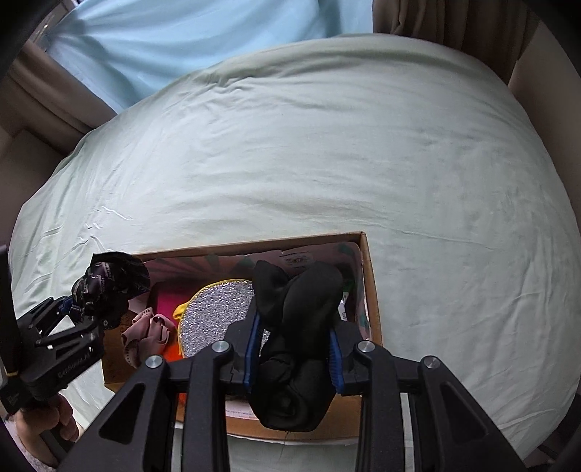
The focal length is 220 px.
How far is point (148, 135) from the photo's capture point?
41.6 centimetres

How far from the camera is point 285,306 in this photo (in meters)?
0.098

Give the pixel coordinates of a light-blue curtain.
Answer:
[174, 39]

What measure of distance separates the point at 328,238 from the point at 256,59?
487 mm

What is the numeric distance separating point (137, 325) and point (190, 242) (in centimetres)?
14.3

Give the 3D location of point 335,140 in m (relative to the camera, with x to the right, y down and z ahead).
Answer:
(0.064, -0.155, 0.297)

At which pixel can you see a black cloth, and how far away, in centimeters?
(298, 326), 9.5 centimeters

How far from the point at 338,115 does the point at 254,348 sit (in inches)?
13.94

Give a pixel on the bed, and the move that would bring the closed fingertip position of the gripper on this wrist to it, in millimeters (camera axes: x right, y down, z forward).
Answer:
(326, 153), offset (48, -169, 164)

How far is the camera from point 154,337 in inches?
7.92

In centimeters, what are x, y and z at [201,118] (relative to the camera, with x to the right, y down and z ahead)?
(-18.8, -26.4, 37.9)

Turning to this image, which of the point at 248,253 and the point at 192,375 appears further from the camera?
the point at 248,253

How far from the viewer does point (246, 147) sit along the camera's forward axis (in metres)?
0.325

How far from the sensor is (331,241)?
16.9cm

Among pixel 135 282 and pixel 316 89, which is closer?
pixel 135 282

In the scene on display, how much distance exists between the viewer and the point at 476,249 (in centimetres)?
21.5

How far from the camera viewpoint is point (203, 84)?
1.381 feet

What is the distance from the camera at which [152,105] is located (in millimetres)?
471

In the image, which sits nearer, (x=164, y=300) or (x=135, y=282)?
(x=135, y=282)

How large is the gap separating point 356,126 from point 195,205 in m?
0.276

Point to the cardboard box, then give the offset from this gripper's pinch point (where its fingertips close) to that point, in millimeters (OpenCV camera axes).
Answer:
(372,290), offset (55, -6, 17)
